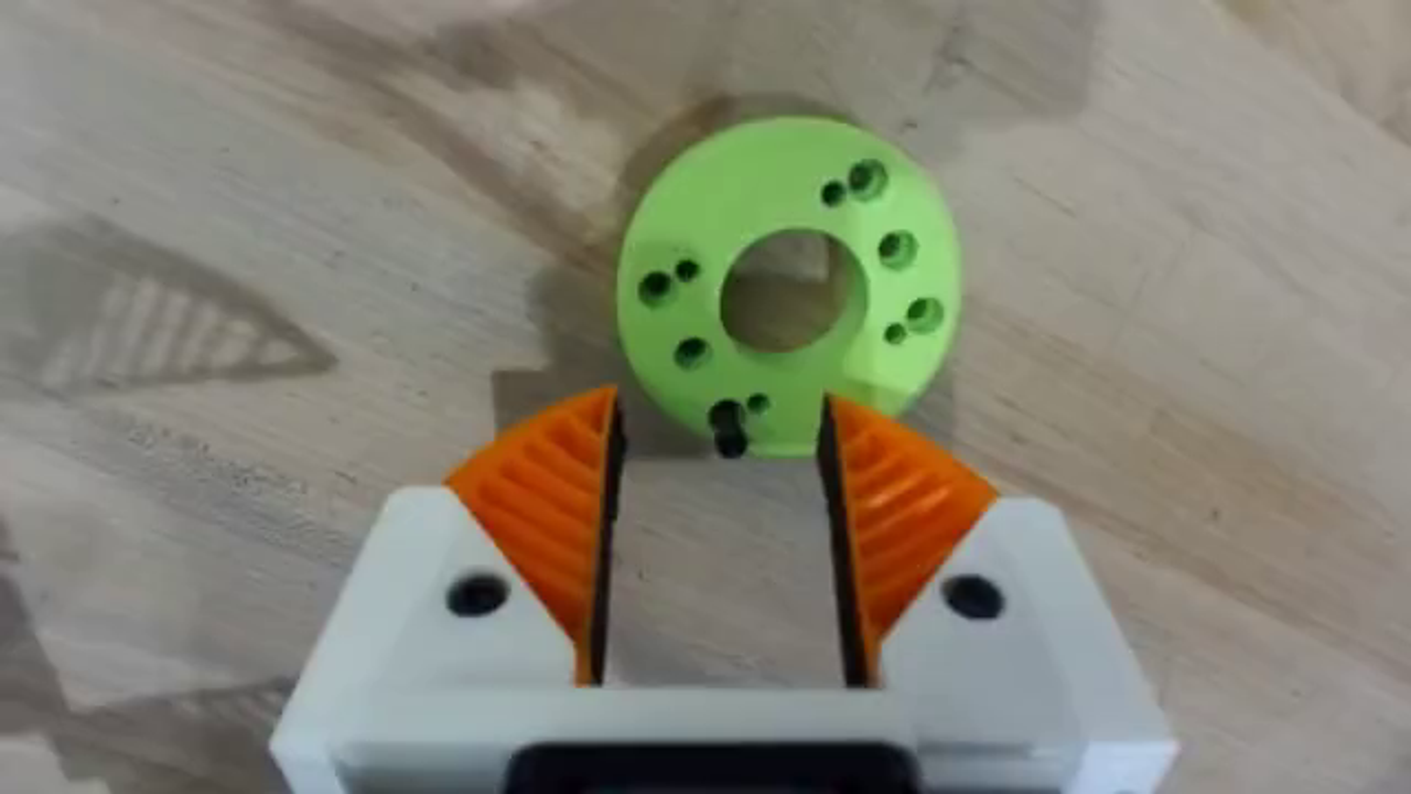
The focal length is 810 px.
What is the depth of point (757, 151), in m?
0.190
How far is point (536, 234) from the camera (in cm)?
20.9
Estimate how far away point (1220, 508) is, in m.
0.258
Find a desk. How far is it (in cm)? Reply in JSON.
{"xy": [221, 179], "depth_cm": 19.8}
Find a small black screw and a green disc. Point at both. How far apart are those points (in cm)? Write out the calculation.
Small black screw: at (728, 431), depth ≈ 20.8 cm
Green disc: at (788, 298), depth ≈ 22.1 cm
Offset across the image ≈ 3.9 cm
Depth offset = 22.1 − 20.8 = 1.3 cm
Total distance = √(offset across the image² + depth offset²) = √(3.9² + 1.3²) = 4.1 cm
